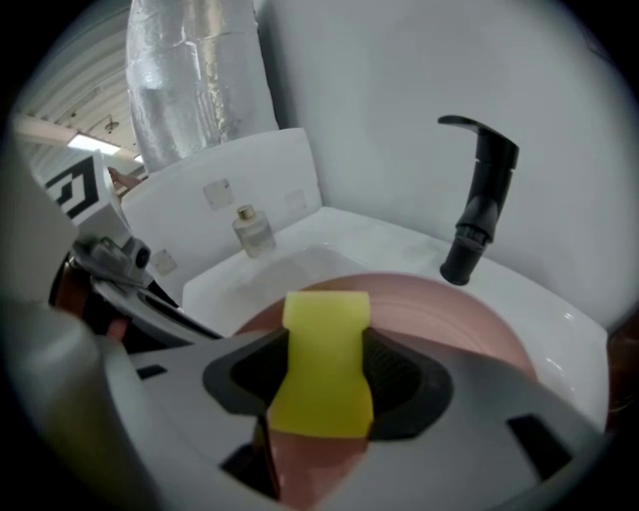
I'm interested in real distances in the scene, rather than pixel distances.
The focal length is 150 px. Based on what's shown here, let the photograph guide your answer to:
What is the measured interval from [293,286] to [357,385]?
0.241 meters

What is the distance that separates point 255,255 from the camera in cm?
28.4

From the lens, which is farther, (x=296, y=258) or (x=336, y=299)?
(x=296, y=258)

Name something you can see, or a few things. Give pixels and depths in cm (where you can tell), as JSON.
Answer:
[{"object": "black faucet", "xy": [479, 201]}, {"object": "plate", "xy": [453, 320]}, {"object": "scrubber", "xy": [321, 365], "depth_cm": 8.5}]

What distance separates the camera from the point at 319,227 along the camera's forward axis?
349 millimetres

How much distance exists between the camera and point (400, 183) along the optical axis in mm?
258

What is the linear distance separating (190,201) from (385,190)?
1.362ft

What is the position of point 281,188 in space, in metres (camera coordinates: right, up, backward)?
(-0.110, 0.169, -0.351)

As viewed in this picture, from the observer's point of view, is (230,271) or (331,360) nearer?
(331,360)

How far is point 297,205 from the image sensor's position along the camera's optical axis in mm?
392

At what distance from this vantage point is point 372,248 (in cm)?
26.1

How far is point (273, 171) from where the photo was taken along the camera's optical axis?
0.324 meters

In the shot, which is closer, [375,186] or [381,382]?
[381,382]

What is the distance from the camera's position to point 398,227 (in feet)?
0.919

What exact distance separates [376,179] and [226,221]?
347mm

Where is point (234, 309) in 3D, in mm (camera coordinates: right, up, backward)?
(-150, -90, -219)

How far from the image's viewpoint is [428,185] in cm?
22.0

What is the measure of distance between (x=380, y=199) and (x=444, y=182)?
0.447 feet
